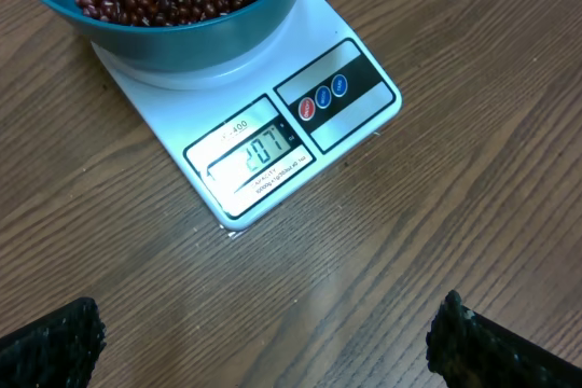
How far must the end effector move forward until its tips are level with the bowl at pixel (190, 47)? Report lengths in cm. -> about 11.3 cm
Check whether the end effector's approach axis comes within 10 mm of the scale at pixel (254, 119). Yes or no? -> no
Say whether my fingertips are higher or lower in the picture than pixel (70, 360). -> higher
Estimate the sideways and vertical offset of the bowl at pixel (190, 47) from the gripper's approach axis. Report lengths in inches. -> left: 1.6 in; up: 2.4 in
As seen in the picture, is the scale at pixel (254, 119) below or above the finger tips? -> above
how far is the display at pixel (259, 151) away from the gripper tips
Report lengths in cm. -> about 14.5 cm
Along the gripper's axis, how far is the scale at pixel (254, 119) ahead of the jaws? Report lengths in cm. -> about 15.6 cm
